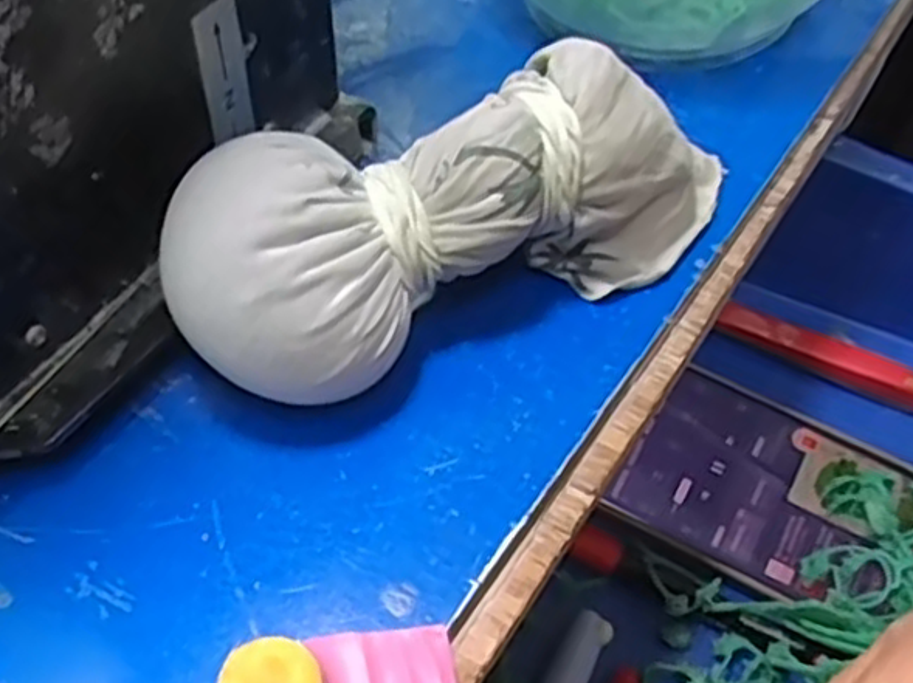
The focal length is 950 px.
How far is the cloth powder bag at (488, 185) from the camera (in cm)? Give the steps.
Opposite edges: (180, 332), (715, 156)
True size ≈ 13.7 cm
Size in the image = √((715 − 180)² + (332 − 156)²) = 563 px
Distance = focal length × true size ÷ size in the image = 950 × 13.7 ÷ 563 = 23.1 cm
